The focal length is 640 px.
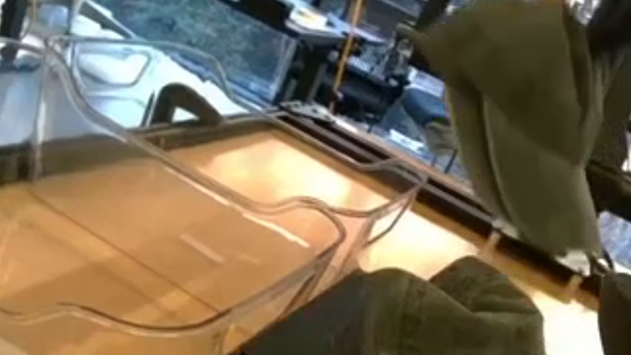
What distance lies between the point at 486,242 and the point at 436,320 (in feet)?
1.174

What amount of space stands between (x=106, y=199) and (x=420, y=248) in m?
0.305

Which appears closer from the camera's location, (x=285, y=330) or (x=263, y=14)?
(x=285, y=330)

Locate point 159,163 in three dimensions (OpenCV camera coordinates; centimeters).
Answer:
(-11.7, -1.0, 51.6)

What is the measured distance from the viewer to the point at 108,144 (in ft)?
1.612

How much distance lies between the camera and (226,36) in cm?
353.7

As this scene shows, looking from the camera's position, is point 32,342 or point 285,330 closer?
point 285,330

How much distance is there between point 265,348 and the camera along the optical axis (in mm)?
80

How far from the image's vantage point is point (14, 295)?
38.2 cm

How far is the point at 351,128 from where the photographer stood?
3.008 ft

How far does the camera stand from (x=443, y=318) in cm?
40.7

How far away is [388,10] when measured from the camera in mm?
3483

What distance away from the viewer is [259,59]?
3492 mm

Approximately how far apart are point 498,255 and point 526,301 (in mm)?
254

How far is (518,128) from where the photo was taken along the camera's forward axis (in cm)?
51.0

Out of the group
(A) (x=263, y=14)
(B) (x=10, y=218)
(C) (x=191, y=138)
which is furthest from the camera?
(A) (x=263, y=14)

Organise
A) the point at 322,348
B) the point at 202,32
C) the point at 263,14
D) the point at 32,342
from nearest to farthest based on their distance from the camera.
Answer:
1. the point at 322,348
2. the point at 32,342
3. the point at 263,14
4. the point at 202,32

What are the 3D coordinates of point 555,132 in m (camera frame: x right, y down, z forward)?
(0.200, -0.038, 0.504)

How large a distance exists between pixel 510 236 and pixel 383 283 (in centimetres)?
35.2

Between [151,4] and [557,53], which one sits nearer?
[557,53]

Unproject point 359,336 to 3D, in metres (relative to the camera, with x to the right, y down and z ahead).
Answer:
(0.007, 0.024, 0.094)

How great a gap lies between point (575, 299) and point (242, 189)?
0.385 meters

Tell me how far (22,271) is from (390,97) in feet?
8.553
